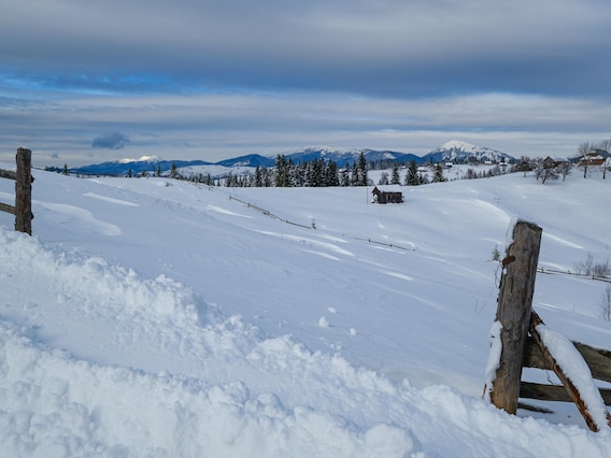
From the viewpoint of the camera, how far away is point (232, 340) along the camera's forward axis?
5040 millimetres

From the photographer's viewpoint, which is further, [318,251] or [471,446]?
[318,251]

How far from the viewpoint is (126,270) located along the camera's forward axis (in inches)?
286

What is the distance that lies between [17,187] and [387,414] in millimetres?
9225

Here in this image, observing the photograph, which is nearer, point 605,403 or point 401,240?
point 605,403

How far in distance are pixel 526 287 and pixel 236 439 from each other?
2.73m

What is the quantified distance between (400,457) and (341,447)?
44cm

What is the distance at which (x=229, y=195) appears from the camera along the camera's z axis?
55082mm

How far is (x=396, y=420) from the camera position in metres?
3.62

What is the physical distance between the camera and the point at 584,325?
38.2 feet

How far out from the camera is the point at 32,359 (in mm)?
4412

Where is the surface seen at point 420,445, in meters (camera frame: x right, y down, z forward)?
(0.85, 1.60, 3.15)

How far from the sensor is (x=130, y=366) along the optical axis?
4.37 metres

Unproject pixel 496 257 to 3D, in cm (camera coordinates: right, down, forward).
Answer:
(1613, 241, 3576)

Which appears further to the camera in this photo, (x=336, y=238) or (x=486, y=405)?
(x=336, y=238)

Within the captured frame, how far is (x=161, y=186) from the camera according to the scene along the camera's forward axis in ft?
172

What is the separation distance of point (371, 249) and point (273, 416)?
2022 centimetres

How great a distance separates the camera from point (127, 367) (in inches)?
168

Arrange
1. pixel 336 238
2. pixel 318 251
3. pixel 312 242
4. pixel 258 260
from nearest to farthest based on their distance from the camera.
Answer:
pixel 258 260, pixel 318 251, pixel 312 242, pixel 336 238

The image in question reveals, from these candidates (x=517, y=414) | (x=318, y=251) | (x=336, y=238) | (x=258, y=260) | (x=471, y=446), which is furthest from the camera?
(x=336, y=238)

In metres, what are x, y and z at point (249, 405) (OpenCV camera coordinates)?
(-0.47, 1.48, 3.59)

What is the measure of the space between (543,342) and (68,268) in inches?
269

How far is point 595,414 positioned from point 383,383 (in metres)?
1.76
